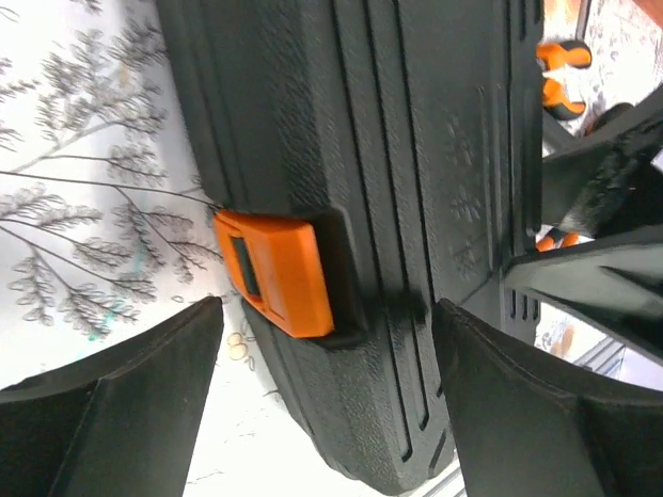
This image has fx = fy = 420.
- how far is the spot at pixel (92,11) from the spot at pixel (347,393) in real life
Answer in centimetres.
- Approximately 14.0 centimetres.
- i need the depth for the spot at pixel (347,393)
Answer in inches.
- Close to 5.3 inches.
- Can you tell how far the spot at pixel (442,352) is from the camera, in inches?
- Roughly 5.2 inches from the viewpoint.
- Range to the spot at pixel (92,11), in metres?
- Close to 0.122 metres.
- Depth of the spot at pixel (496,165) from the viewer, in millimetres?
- The camera is 161 millimetres from the spot at pixel (496,165).
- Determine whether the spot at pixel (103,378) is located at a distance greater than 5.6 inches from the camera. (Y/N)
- N
